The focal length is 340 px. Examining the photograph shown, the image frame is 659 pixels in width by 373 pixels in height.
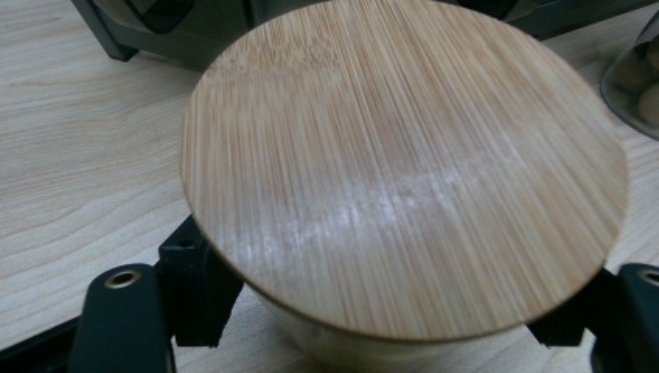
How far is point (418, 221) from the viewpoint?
63mm

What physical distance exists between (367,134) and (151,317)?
2.22 inches

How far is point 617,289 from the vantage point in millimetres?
72

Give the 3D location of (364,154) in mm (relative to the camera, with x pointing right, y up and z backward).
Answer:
(7, 7, -71)

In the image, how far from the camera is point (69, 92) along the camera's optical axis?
20.8 cm

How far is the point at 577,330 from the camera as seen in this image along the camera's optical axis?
0.084m

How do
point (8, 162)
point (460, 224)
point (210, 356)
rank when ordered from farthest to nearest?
point (8, 162)
point (210, 356)
point (460, 224)

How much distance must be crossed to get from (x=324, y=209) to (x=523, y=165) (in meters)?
0.042

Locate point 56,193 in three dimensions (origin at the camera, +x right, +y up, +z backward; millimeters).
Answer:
(-139, -3, -170)

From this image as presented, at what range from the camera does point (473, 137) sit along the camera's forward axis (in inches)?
2.88

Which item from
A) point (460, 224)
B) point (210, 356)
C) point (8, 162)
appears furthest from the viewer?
point (8, 162)

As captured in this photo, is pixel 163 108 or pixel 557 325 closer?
pixel 557 325

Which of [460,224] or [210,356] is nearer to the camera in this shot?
[460,224]

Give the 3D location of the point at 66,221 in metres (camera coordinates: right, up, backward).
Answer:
(-0.128, -0.017, -0.162)

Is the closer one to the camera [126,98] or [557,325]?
[557,325]

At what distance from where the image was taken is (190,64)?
0.220 m

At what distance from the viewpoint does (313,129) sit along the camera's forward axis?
0.075 m

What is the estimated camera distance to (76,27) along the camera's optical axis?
244 mm

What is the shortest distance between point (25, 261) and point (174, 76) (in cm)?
13.0

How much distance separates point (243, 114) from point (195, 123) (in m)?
0.011

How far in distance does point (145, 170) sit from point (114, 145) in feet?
0.092

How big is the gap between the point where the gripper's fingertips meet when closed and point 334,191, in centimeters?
4.8

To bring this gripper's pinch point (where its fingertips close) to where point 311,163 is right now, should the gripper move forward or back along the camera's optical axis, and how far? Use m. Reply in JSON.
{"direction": "back", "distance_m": 0.043}

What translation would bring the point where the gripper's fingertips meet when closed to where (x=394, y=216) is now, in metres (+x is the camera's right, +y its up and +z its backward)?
(0.003, 0.002, 0.050)

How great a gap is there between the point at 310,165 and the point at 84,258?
14.0cm

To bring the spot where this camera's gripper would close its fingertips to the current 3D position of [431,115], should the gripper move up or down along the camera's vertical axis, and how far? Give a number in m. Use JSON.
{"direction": "up", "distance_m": 0.024}

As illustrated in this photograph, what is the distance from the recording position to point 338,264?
59 millimetres
